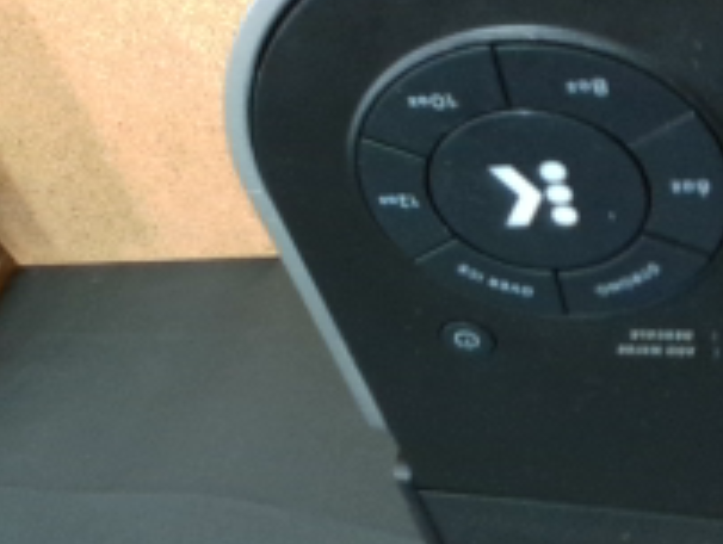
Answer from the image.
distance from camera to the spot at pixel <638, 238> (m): 0.199
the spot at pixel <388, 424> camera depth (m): 0.273
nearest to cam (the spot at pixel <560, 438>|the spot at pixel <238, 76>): spot at pixel <238, 76>
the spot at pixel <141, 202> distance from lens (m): 0.738
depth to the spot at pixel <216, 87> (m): 0.638
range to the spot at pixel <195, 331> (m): 0.715
